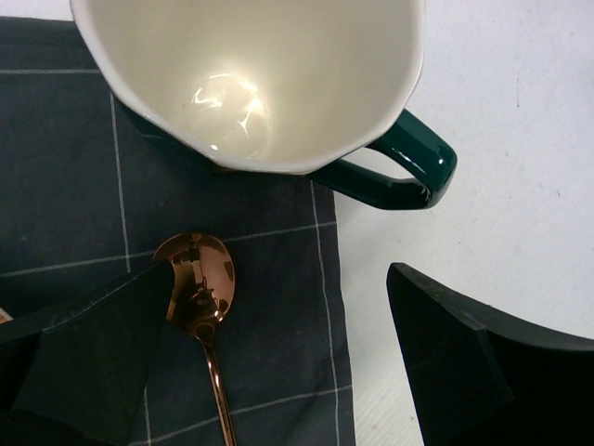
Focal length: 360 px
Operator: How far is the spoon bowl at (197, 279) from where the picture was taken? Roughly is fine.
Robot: 0.16 m
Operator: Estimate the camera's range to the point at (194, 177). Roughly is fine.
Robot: 0.18 m
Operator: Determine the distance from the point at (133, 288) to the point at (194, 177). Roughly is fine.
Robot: 0.08 m
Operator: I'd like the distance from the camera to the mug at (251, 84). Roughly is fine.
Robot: 0.18 m
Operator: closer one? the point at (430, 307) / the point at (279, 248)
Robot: The point at (430, 307)
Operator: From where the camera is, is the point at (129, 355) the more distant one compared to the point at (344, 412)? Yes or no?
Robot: No
